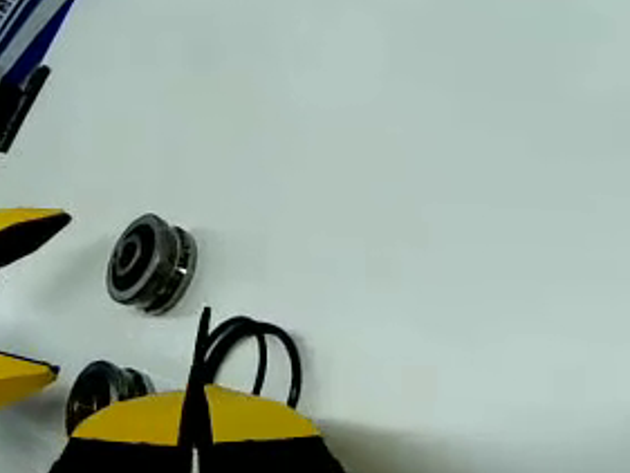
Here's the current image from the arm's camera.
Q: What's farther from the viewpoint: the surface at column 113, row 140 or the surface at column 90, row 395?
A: the surface at column 113, row 140
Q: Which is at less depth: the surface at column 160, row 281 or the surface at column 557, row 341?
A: the surface at column 557, row 341
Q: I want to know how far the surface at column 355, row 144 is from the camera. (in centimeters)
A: 16.6 centimetres
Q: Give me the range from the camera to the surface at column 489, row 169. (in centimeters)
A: 12.9 centimetres
